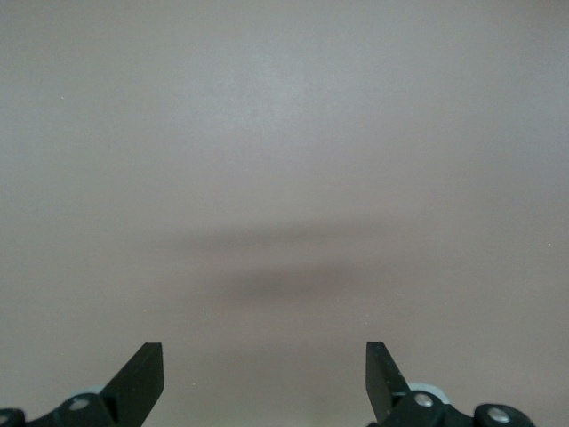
### Quick sanity check: the point at 87,141 more than 30 centimeters out from the camera?
Yes

### how far between the point at 54,39 and the point at 87,141
~15.4 centimeters

### What's the camera's distance to the point at 308,148?
~55.3 centimeters

### Camera-to-point at 492,382 range?
~64.0 centimeters

### Camera distance of the point at 521,384?
~64.2 centimeters

